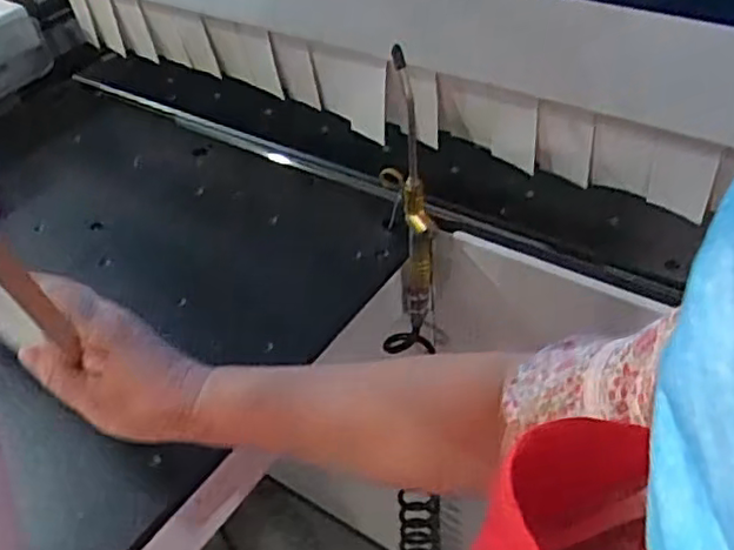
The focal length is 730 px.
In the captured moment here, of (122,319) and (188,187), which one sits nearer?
(122,319)

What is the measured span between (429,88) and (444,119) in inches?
1.60

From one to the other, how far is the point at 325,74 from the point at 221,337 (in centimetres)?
29.3

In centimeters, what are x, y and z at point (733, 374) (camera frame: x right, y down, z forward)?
(4.6, 1.3, 9.2)

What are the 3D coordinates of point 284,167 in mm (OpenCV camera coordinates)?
(-96, -125, 848)

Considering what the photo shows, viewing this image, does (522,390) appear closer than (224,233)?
Yes

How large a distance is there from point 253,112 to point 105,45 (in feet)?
0.78

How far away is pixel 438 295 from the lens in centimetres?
80.0

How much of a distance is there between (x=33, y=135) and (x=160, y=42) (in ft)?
0.67

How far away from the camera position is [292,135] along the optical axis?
35.27 inches

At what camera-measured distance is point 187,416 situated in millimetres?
444

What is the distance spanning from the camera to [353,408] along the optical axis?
1.453 ft

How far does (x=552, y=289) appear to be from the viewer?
0.68 metres

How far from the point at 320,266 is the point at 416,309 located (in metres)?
0.11

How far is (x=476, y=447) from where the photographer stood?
0.44 metres

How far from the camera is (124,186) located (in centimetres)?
86.8

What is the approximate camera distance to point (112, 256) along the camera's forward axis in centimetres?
73.0

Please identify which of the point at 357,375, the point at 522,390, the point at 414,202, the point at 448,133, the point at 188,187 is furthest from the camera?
the point at 188,187

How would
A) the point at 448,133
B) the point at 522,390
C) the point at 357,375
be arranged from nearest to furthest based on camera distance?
the point at 522,390 < the point at 357,375 < the point at 448,133

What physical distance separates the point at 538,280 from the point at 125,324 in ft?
1.24

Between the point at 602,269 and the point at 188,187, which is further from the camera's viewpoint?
the point at 188,187

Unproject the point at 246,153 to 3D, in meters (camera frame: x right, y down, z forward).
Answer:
(-0.143, -0.145, 0.867)

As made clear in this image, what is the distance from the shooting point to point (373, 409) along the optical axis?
443mm
